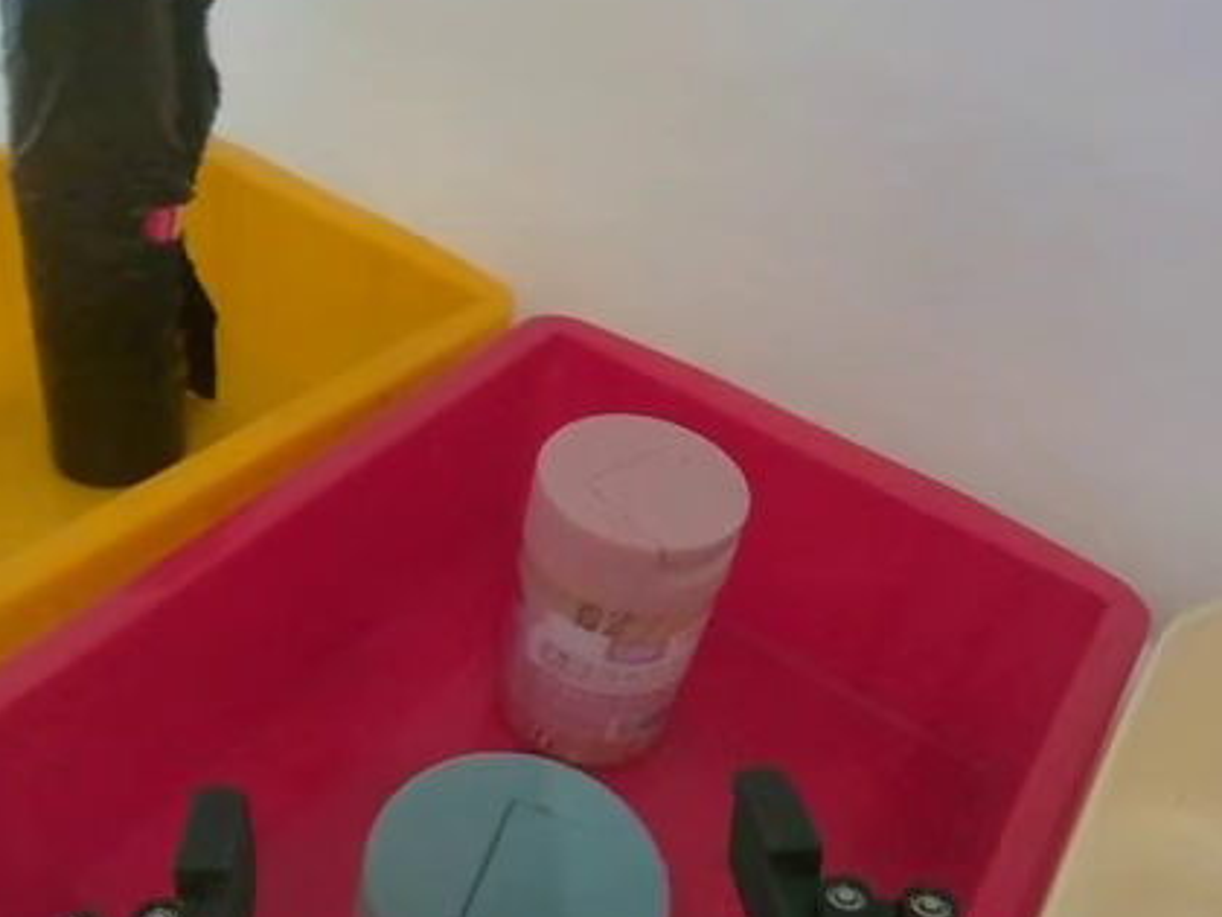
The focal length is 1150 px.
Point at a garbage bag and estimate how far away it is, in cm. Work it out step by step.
Pixel: (114, 94)
Endpoints: (16, 193), (193, 181)
Size in pixels = √((193 − 16)² + (193 − 181)²) = 177 px
Physical size ≈ 4.5 cm
Depth = focal length × physical size ÷ size in pixels = 1150 × 4.5 ÷ 177 = 29.2 cm
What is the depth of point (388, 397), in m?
0.30
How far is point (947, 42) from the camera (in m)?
0.32
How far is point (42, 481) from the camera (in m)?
0.36
